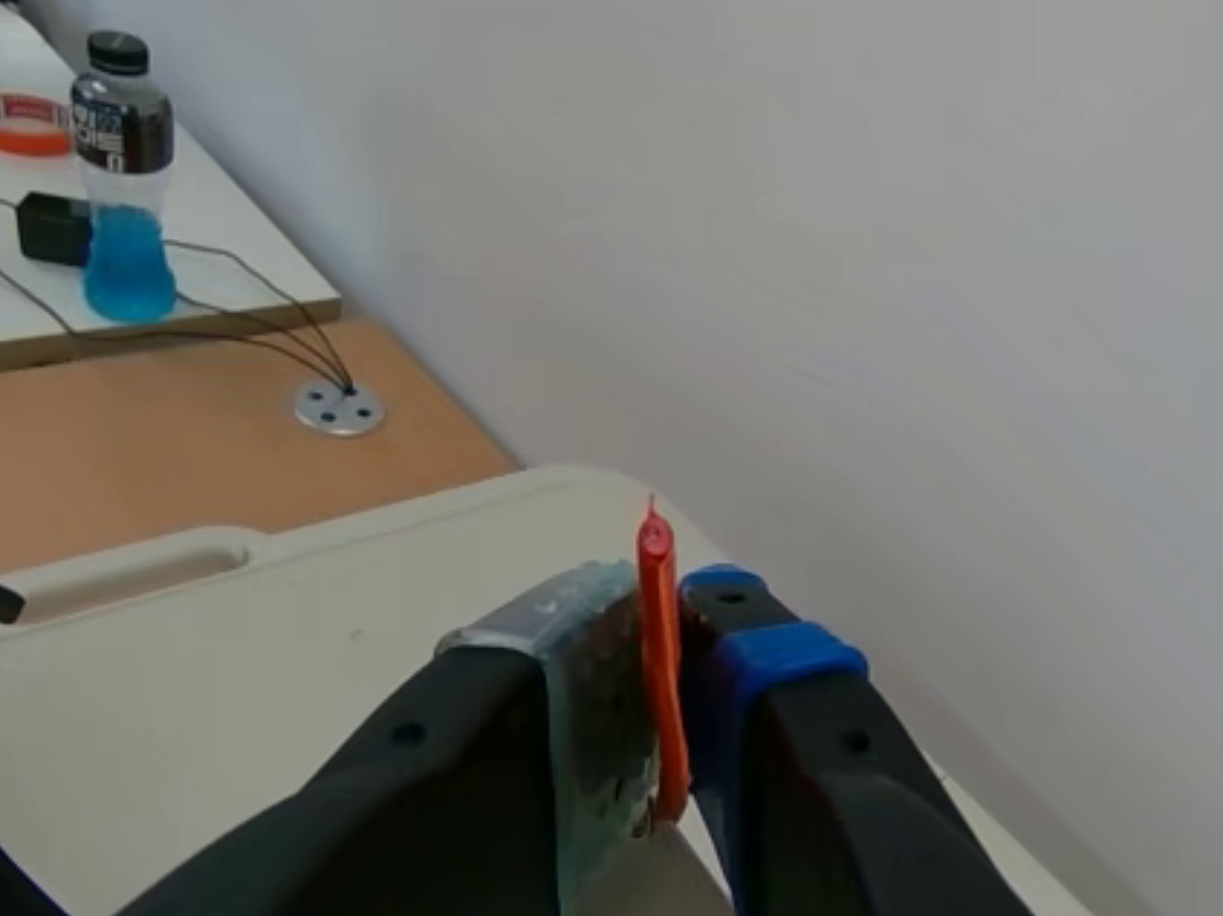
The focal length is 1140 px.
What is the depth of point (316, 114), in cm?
102.8
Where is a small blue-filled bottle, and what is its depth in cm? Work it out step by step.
Position in the image: (117, 105)
Opposite edges: (121, 32), (126, 321)
Span in the image = √((126 - 121)² + (321 - 32)²) = 289 px
Real span ≈ 22.5 cm
Depth = focal length · real span / span in the image = 1140 · 22.5 / 289 = 88.8 cm
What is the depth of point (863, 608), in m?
0.76
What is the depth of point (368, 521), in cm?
55.5
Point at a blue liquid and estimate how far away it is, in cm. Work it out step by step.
Position in the image: (131, 278)
Opposite edges: (130, 206), (130, 322)
Span in the image = 322 - 206 = 116 px
Real span ≈ 9.2 cm
Depth = focal length · real span / span in the image = 1140 · 9.2 / 116 = 90.4 cm
